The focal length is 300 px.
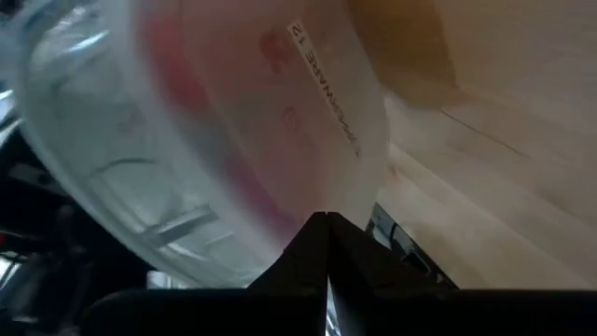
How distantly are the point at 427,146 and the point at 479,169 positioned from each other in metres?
0.04

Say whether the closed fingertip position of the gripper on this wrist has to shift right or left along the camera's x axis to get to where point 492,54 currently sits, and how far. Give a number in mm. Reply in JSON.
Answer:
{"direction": "right", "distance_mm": 53}

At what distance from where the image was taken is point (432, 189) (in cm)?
24.1

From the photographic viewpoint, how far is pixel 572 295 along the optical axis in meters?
0.03

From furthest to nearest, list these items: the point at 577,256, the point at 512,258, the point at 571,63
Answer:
the point at 512,258, the point at 577,256, the point at 571,63

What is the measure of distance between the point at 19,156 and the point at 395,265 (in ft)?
0.72

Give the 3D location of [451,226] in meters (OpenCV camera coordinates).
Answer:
(0.128, 0.047, 0.252)

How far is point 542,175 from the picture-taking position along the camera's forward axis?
11.3 centimetres

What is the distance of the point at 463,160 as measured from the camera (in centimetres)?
16.4

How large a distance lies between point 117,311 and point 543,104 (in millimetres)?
119

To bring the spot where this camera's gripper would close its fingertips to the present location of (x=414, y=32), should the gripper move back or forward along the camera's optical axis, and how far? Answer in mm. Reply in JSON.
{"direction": "forward", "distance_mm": 21}

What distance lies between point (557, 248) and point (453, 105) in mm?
80

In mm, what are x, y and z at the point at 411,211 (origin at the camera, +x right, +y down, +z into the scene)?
(131, 48, 353)

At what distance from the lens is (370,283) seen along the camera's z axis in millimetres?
61

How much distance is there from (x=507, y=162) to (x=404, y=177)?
16.5 centimetres

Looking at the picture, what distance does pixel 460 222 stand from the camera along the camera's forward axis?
9.01 inches

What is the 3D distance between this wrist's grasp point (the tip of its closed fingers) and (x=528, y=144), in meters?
0.08

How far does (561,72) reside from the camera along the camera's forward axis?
8.1 centimetres

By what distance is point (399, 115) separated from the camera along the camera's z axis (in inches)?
8.00

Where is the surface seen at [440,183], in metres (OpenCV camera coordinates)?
(0.101, 0.009, 0.215)

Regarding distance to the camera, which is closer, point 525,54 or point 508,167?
point 525,54

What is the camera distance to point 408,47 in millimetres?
142

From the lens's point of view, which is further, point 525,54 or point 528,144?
point 528,144

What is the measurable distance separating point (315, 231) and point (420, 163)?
17.0 centimetres

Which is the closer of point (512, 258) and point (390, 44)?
point (390, 44)

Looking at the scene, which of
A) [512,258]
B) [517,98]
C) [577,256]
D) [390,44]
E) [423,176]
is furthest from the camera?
[423,176]

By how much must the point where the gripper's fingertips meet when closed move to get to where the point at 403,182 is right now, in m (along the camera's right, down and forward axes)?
(0.094, -0.007, 0.197)
